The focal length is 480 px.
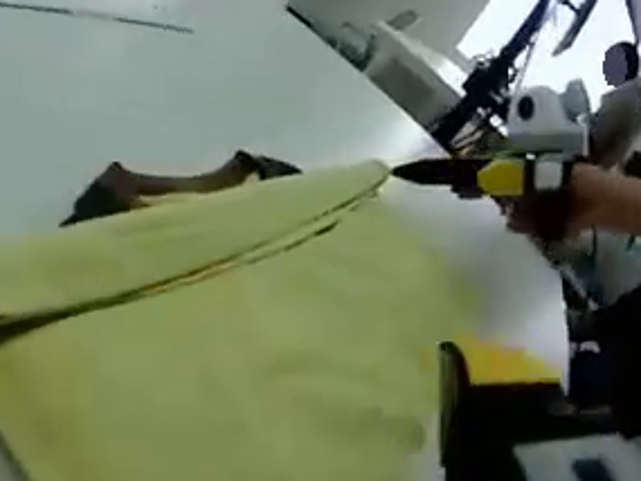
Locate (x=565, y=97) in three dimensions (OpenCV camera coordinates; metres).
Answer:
(0.257, -0.124, 0.419)

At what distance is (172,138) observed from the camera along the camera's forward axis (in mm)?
298

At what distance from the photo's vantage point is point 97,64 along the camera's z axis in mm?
301

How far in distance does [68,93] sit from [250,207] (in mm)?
137

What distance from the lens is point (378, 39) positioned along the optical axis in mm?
2232

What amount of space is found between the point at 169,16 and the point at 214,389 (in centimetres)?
42.6

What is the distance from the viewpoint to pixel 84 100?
26.1 centimetres

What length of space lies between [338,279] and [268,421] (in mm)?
124

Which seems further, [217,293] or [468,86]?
[468,86]

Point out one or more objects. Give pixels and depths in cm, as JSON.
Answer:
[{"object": "yellow garment", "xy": [214, 362], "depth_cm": 19.5}]

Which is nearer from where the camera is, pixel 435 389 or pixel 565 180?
pixel 435 389

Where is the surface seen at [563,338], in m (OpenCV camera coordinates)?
(0.327, 0.140, 0.559)

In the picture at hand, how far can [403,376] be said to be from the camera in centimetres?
27.7

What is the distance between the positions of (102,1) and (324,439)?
421mm

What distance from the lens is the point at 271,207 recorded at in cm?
29.3

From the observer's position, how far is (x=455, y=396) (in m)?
0.097

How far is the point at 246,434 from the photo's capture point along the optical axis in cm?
18.1

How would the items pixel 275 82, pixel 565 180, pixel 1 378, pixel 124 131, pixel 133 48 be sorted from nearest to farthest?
pixel 1 378
pixel 124 131
pixel 133 48
pixel 565 180
pixel 275 82
